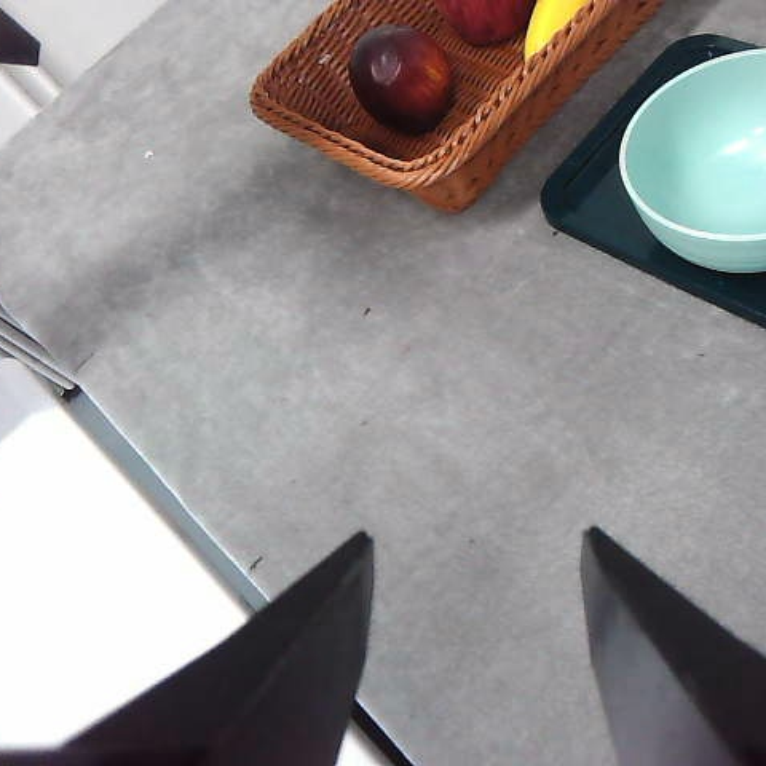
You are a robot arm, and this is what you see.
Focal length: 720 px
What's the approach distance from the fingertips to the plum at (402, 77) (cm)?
It's 38.6 centimeters.
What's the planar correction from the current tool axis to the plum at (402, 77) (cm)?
Move the gripper 4.5 centimeters to the left and 8.6 centimeters up.
